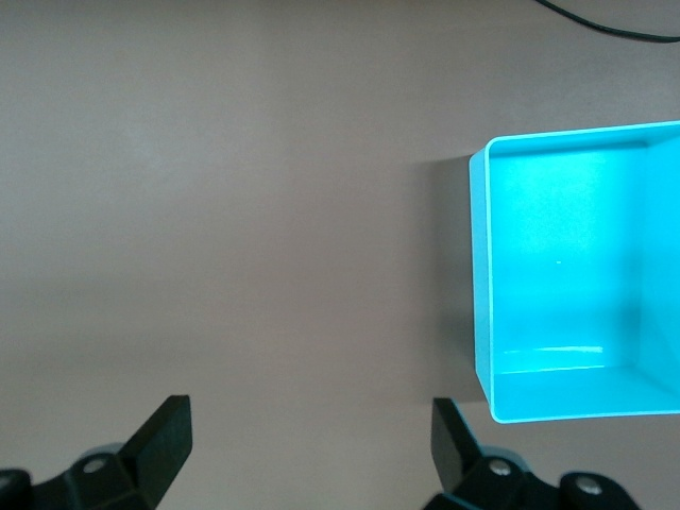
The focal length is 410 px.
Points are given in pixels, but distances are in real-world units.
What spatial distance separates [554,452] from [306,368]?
0.368 m

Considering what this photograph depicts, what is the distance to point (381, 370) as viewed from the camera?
0.560m

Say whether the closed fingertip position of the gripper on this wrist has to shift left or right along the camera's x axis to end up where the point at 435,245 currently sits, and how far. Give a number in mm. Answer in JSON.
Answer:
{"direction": "right", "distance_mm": 129}

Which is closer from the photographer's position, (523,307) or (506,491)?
(506,491)

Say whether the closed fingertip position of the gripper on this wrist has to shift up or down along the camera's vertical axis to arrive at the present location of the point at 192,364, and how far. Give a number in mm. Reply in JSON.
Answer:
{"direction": "down", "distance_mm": 90}

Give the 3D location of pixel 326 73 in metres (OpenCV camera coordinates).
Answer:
(-0.019, -0.220, 0.493)

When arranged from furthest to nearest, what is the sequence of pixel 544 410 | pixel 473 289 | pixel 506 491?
1. pixel 473 289
2. pixel 544 410
3. pixel 506 491

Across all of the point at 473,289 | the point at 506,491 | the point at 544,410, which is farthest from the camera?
the point at 473,289

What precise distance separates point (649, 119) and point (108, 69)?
66.2cm

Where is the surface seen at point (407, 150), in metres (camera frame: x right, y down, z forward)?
(0.080, -0.131, 0.505)

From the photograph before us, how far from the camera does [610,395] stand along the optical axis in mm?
479

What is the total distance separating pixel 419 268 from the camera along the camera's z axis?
0.533 metres

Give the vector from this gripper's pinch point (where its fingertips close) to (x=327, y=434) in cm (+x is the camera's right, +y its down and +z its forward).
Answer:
(-1.0, 19.1, 41.5)

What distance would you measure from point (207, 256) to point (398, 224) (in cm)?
25.2

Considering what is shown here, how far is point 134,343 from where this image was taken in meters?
0.563

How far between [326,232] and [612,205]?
362 millimetres

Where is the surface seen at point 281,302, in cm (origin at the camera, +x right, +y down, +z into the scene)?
(-8.2, 6.1, 54.6)

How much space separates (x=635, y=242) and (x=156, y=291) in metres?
0.627

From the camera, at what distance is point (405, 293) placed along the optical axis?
1.771 ft

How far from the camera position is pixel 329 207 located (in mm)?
521

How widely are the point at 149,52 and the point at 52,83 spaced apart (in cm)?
13.0

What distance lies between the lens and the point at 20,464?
0.600 meters

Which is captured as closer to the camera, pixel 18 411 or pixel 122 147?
pixel 122 147

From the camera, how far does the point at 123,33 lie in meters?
0.492

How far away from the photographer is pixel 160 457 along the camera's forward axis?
0.125 metres

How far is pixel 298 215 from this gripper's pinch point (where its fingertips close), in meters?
0.380

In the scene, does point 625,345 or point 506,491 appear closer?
point 506,491
